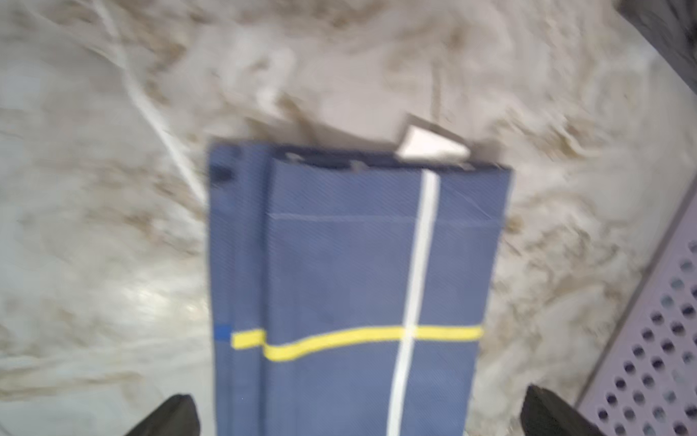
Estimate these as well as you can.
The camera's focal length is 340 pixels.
Seen from the camera, pixel <333, 414> lies at a depth of 232 mm.
The camera is separated from pixel <692, 76> by 225 mm.
Between pixel <558, 352> and pixel <564, 158>, the object deeper in the scene is pixel <558, 352>.
